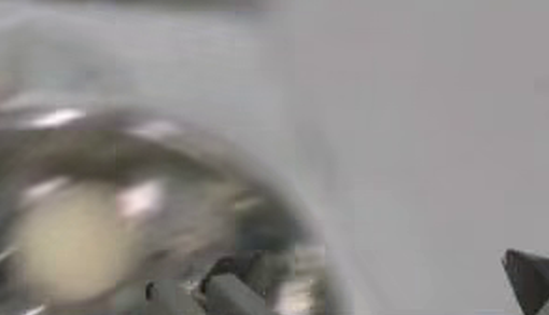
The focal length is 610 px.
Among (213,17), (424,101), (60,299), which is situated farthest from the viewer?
(213,17)

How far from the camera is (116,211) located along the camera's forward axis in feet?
1.438

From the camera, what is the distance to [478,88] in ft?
1.671

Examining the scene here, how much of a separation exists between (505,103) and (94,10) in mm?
542

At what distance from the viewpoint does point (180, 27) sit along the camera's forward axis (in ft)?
2.721

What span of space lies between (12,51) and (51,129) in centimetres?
31.3

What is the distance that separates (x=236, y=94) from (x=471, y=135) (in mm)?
346

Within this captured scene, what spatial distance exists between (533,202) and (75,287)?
0.330m

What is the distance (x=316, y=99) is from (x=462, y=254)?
31.4 cm

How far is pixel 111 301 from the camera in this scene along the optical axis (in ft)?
1.378

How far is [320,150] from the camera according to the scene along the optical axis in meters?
0.760

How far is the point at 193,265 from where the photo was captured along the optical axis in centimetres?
43.2

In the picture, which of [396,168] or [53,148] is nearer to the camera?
[53,148]

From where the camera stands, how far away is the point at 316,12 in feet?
2.546

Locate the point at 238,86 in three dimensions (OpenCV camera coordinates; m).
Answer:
(-0.044, -0.091, 0.789)

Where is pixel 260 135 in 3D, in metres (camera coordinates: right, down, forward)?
(-0.014, -0.028, 0.749)

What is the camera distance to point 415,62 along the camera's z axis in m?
0.592

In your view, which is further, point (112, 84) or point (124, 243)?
point (112, 84)

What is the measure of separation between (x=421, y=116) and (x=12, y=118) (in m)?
0.354

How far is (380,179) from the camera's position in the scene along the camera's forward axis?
2.143ft

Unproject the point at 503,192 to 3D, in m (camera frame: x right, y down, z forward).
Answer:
(0.188, 0.030, 0.485)

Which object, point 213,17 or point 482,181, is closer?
point 482,181

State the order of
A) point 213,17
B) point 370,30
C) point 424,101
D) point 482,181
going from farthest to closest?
1. point 213,17
2. point 370,30
3. point 424,101
4. point 482,181
